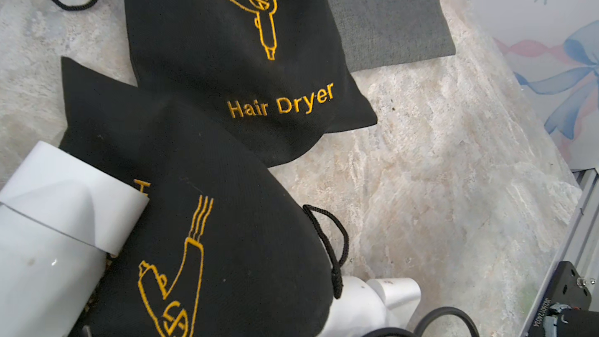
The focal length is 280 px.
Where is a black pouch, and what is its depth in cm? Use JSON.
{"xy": [233, 32], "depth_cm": 18.8}
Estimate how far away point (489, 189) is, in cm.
38.4
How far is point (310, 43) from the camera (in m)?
0.211
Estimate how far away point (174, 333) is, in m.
0.125
